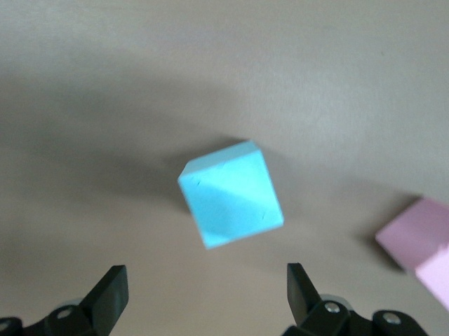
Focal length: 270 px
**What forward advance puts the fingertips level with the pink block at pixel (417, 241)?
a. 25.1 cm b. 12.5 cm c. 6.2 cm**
c

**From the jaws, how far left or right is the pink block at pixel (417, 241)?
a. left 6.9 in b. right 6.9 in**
b

